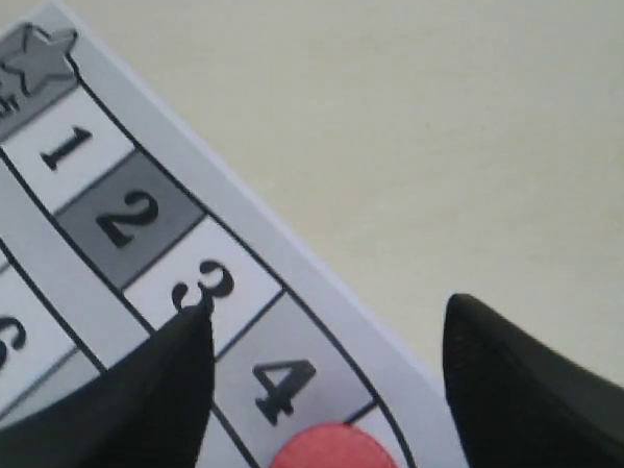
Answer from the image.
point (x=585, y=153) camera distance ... 20.9 centimetres
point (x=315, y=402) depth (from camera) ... 18.0 centimetres
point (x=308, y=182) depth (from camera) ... 21.2 centimetres
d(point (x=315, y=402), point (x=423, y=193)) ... 9.1 centimetres
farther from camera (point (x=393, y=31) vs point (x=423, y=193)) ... point (x=393, y=31)
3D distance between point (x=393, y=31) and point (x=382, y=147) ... 6.3 centimetres
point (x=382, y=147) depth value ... 21.6 centimetres
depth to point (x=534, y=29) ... 23.5 centimetres
